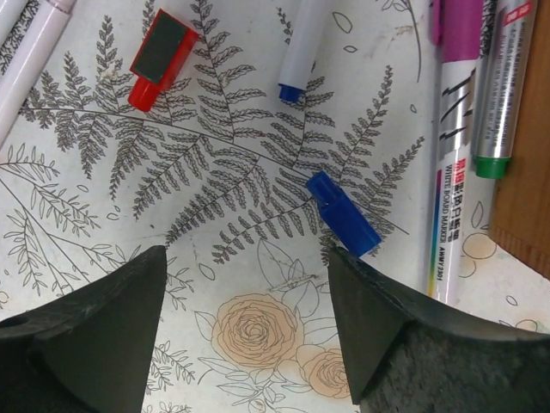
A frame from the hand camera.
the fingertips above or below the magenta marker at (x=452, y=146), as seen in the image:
below
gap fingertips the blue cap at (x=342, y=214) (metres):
0.040
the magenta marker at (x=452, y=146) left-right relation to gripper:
right
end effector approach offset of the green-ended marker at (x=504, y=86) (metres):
0.026
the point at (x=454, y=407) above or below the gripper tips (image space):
below
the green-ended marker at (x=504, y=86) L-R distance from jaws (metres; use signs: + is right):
0.084
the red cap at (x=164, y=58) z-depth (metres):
0.126
